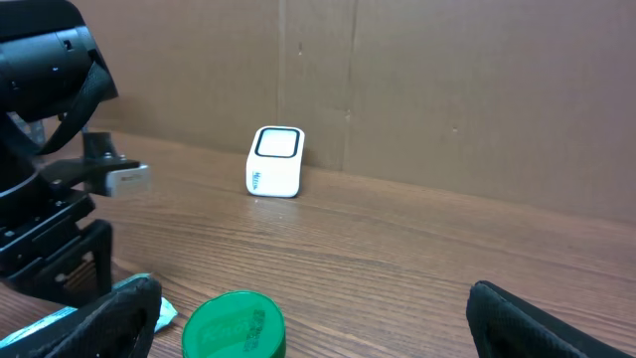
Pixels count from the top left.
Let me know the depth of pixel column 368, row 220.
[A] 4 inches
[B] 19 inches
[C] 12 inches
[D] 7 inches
B
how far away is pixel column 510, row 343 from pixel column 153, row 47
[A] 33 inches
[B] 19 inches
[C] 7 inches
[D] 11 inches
A
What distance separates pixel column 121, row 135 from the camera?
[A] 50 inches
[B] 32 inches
B
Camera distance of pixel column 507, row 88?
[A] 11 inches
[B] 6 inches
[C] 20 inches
C
